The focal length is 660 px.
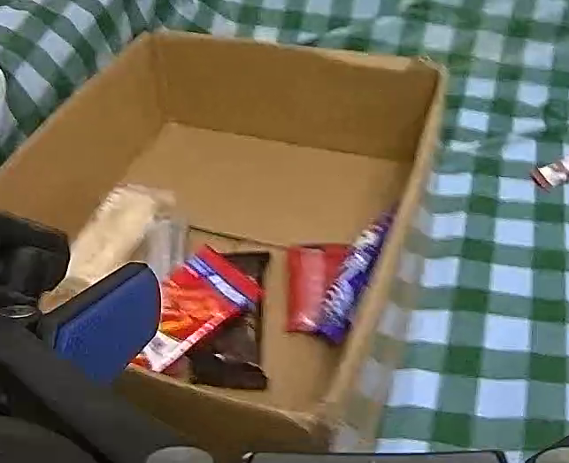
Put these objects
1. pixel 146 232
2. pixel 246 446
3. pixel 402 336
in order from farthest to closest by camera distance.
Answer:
pixel 146 232 → pixel 402 336 → pixel 246 446

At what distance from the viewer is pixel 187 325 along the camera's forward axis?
44.2 centimetres

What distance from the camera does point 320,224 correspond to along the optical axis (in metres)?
0.543

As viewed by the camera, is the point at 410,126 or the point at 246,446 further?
the point at 410,126

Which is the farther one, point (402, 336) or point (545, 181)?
point (545, 181)

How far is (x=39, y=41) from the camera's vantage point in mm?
611

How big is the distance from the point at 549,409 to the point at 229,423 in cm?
22.5

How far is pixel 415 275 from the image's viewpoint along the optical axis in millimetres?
476

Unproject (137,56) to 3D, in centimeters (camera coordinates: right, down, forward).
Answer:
(-13.9, -15.7, 58.8)

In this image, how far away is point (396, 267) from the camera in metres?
0.381

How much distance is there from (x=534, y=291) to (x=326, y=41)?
0.404m

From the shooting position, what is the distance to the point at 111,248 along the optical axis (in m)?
0.496

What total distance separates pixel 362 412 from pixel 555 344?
0.179 m

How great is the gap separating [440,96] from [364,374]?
24.4cm

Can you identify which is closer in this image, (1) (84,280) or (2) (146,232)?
(1) (84,280)

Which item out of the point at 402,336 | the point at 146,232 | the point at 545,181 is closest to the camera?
the point at 402,336

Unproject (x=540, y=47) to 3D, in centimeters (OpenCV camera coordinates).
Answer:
(29.3, -20.8, 69.9)

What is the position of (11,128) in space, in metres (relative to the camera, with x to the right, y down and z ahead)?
(-0.252, -0.084, 0.565)

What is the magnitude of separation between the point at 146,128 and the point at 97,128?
79mm

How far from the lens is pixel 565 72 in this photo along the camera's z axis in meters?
0.688

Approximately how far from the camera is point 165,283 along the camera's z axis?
46.8cm

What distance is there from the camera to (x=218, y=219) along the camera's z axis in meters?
0.556

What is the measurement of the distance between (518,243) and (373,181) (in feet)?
0.448
